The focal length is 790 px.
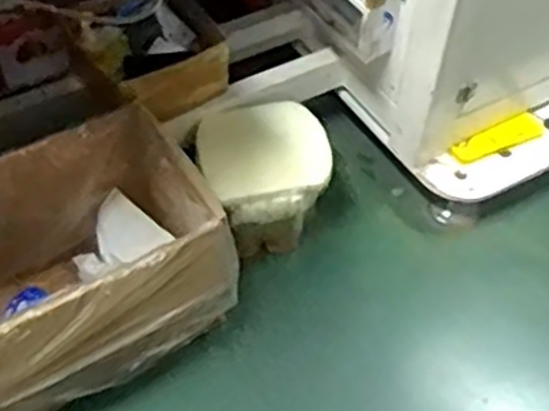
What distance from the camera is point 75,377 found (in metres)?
1.408

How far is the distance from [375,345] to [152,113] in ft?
2.189

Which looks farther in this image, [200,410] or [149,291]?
[200,410]

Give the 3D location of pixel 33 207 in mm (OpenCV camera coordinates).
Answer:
(-479, 4, 1554)

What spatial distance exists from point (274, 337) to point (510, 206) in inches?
27.09

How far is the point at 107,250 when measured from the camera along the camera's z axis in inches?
65.88

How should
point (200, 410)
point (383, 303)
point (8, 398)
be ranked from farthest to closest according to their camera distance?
point (383, 303) → point (200, 410) → point (8, 398)

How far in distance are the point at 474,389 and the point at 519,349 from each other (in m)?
0.145

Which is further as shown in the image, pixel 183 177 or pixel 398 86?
pixel 398 86

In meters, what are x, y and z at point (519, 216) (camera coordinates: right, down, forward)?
(0.582, 0.025, 1.925)

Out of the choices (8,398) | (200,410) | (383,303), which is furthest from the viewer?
(383,303)

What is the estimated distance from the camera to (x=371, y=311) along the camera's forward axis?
1714mm

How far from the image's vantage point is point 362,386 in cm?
160.3

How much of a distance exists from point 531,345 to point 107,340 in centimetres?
88.0

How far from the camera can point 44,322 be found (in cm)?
126.9

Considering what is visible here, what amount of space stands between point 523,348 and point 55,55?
124.2 cm

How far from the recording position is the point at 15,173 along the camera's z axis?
148.3cm

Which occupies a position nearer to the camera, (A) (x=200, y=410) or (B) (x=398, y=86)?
(A) (x=200, y=410)

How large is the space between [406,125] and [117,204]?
0.662 m

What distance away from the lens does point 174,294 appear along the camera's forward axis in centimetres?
142.7

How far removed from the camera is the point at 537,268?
6.016ft

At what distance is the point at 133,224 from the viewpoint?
1.669 m

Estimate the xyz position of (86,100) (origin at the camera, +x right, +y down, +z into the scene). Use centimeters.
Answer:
(-41.6, -23.1, 172.2)
